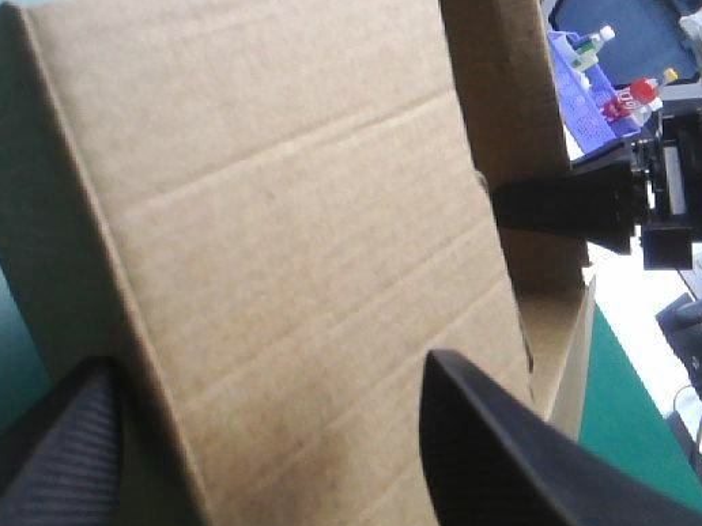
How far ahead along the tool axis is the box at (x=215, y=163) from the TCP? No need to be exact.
Approximately 2 centimetres.

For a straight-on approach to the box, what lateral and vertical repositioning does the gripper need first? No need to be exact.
Slide 1 centimetre to the left and 4 centimetres up.

